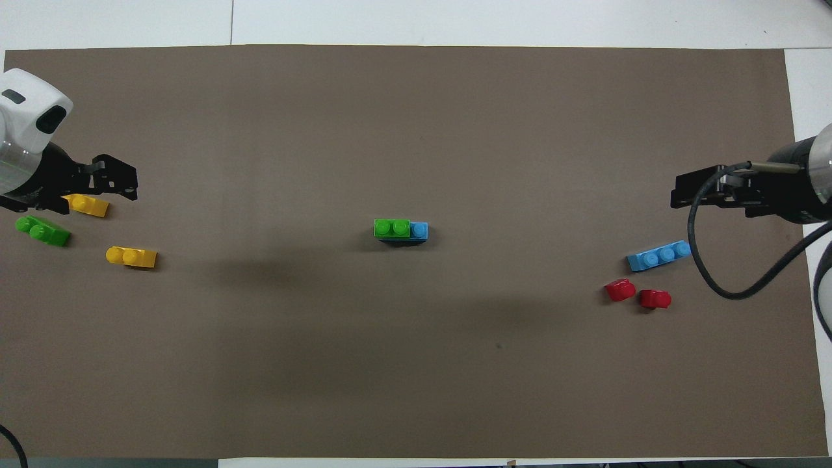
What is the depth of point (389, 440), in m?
0.814
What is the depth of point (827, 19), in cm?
90.6
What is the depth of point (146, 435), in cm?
80.9
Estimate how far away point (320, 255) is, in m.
0.853
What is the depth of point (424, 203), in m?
0.863
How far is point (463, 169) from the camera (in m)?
0.877
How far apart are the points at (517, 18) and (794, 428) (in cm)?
93.6
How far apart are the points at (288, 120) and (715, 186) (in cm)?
73.2
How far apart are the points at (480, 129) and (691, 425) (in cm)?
67.8
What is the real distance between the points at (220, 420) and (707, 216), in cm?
99.0
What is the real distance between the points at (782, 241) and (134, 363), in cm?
123.9
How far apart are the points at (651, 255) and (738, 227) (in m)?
0.206
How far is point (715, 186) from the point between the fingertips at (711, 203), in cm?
11.9
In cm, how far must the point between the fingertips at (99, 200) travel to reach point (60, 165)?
13.6
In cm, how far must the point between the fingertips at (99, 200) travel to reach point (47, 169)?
15.1
